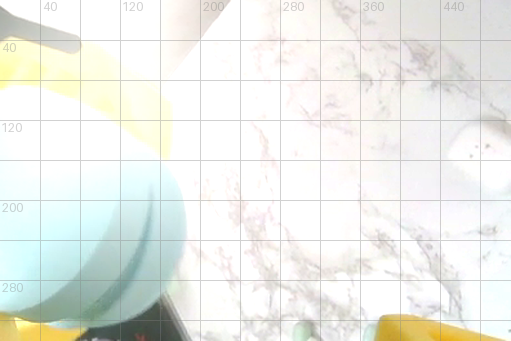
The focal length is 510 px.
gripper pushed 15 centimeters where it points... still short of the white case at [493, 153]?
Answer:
Yes
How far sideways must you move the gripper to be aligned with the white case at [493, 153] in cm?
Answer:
22.4 centimeters to the right
